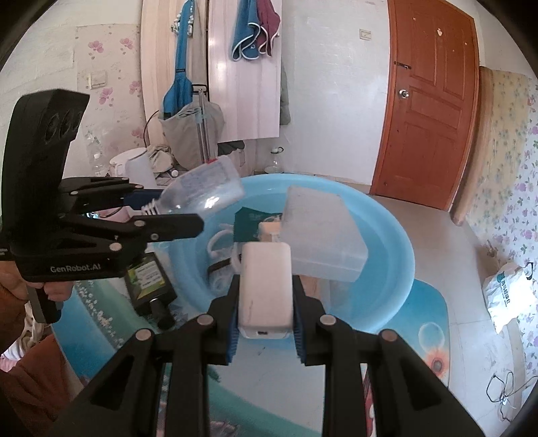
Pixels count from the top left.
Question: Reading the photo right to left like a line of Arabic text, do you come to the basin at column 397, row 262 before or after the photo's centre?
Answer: before

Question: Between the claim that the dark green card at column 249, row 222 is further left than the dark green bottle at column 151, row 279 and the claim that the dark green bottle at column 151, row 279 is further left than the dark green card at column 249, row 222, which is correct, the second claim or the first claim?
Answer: the second claim

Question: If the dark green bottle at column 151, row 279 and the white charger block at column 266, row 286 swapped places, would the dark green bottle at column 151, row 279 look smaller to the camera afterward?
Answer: no

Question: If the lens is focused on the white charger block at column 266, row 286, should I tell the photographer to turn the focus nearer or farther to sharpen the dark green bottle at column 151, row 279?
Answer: farther

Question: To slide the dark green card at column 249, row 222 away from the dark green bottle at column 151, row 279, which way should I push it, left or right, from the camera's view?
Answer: right

